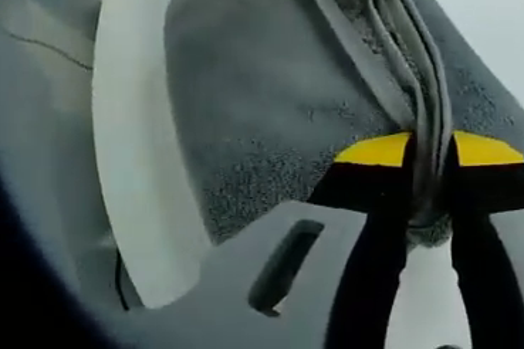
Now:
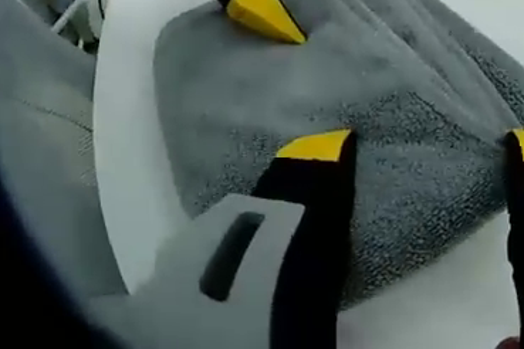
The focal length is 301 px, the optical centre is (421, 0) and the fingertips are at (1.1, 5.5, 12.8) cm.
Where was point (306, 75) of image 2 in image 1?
[308, 66]
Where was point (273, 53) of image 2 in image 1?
[286, 41]
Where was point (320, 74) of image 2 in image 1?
[320, 66]
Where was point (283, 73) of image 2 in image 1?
[289, 61]
